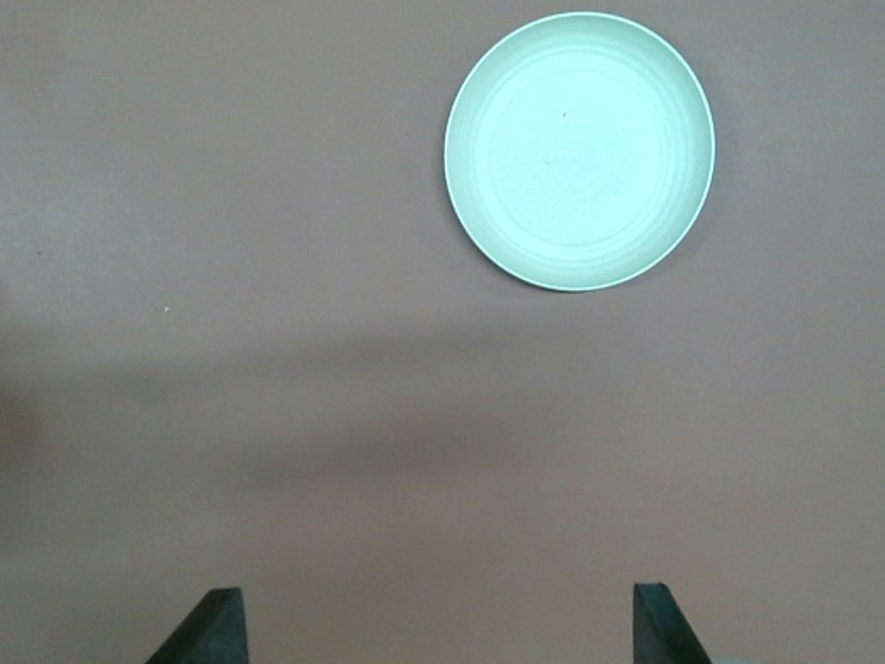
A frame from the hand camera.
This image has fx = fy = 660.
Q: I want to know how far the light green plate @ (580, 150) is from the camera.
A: Approximately 56 centimetres.
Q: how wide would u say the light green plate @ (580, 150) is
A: Just about 22 centimetres.
